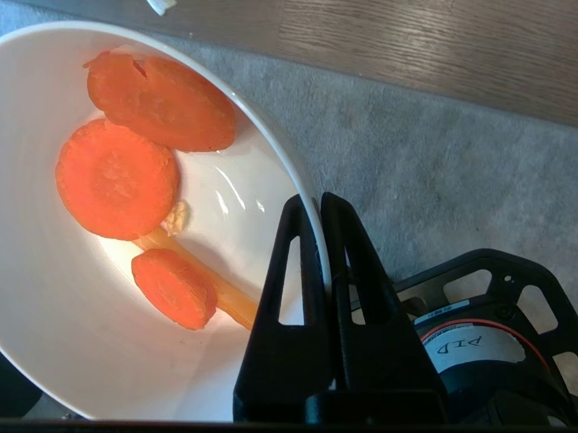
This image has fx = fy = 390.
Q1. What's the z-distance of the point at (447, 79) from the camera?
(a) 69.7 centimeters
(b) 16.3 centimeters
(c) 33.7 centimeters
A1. a

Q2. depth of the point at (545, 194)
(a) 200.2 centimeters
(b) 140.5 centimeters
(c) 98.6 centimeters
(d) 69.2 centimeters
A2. d

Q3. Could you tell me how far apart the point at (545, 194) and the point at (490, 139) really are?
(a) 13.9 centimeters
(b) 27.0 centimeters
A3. a

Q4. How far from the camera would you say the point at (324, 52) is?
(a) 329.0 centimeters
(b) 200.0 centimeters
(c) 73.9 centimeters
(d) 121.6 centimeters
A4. c

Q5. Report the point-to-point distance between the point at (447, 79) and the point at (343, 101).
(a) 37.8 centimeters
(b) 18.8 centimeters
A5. b

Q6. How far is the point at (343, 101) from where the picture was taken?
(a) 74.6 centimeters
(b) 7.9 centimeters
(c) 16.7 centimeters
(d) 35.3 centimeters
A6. a

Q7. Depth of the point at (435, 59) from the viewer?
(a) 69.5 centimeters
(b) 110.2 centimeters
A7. a

